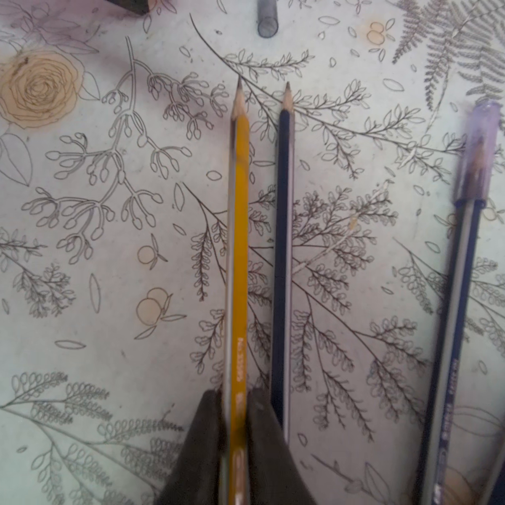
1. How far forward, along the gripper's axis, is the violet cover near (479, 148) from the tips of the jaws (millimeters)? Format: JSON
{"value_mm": 65}
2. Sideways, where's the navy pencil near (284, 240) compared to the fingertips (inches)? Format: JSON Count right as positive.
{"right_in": 0.8}
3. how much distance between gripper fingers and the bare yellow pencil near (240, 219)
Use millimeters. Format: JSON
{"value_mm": 64}
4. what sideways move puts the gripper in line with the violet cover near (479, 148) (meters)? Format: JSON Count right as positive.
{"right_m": 0.104}
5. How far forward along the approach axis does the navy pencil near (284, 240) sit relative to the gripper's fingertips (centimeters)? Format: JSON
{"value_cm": 4.0}
